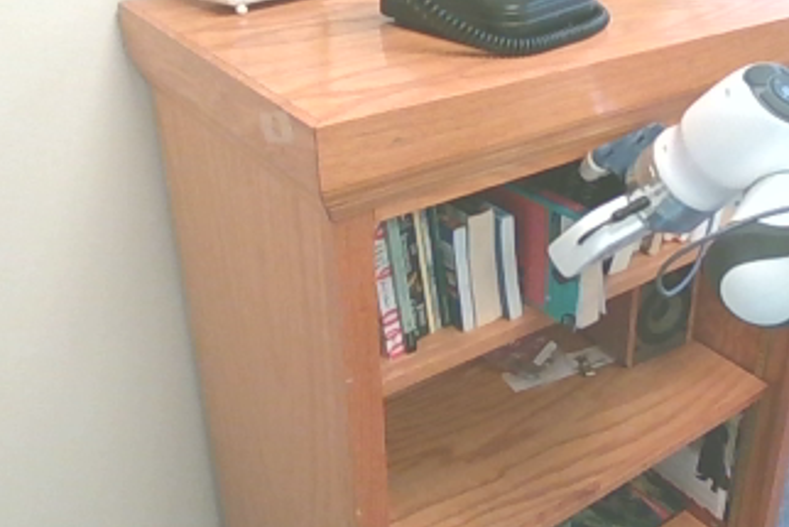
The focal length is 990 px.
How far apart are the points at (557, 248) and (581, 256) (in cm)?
2.8
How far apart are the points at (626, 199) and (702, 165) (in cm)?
9.5
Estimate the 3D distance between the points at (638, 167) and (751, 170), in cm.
11.3
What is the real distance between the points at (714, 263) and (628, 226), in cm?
11.8
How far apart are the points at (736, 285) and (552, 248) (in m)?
0.20
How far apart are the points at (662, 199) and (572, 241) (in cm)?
8.9
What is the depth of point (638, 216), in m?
0.90
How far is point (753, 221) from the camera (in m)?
0.78
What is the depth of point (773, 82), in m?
0.80
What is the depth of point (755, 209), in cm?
79.5
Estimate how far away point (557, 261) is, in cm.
90.9
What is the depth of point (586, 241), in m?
0.88
